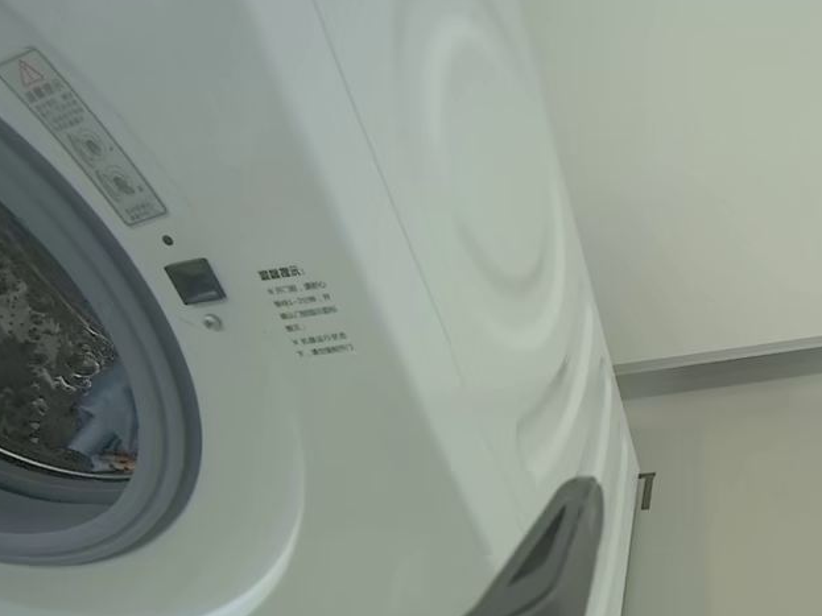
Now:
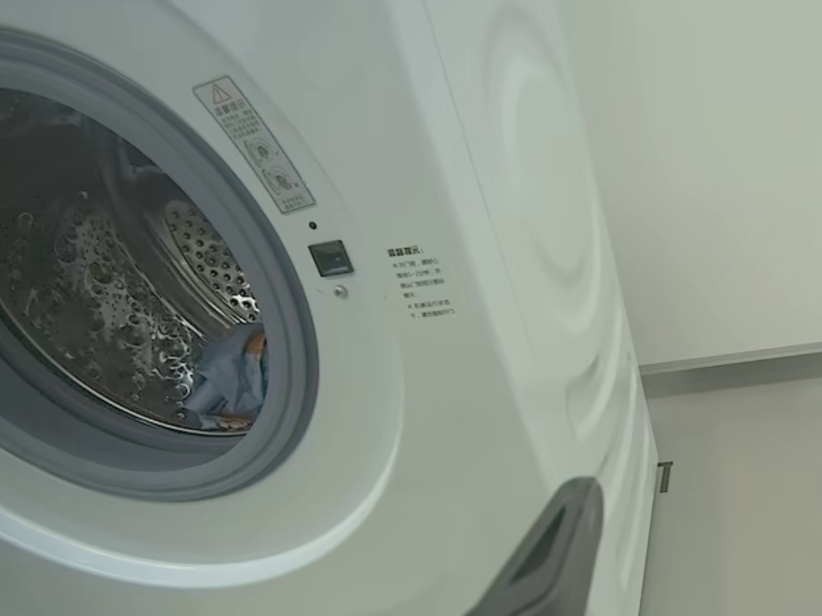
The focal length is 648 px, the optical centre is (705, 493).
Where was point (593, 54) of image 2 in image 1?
[558, 20]
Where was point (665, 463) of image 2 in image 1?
[647, 474]
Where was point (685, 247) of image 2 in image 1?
[666, 235]
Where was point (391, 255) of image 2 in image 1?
[264, 278]
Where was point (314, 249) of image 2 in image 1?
[173, 271]
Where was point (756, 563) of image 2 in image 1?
[747, 593]
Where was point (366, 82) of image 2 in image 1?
[207, 52]
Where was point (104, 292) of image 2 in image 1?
out of view
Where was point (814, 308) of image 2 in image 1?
[808, 299]
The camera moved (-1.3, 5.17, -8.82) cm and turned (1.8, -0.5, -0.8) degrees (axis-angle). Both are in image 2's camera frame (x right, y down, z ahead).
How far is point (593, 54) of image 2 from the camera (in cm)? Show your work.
Same point in image 1: (558, 20)
Lens distortion: small
Corrected for the turn = (558, 20) rotated by (-1.8, 0.5, 0.8) degrees = (573, 49)
Disparity in x = 573 − 593 = -20 px
Pixels from centre = 573 − 705 = -132 px
Depth = (focal length × move right − pixels from centre × move ahead) / disparity = (648 × (-1.3) − (-132) × (-8.82)) / (-20) = (-842.4 − 1164.24) / (-20) = -2006.64 / (-20) = 100.3 cm
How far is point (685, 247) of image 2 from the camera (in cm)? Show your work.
Same point in image 1: (666, 235)
Lens distortion: small
Corrected for the turn = (666, 235) rotated by (-1.8, 0.5, 0.8) degrees = (676, 258)
Disparity in y = 258 − 247 = 11 px
Pixels from centre = 258 − 493 = -235 px
Depth = (focal length × move down − pixels from centre × move ahead) / disparity = (648 × 5.17 − (-235) × (-8.82)) / 11 = (3350.16 − 2072.7) / 11 = 1277.46 / 11 = 116.1 cm
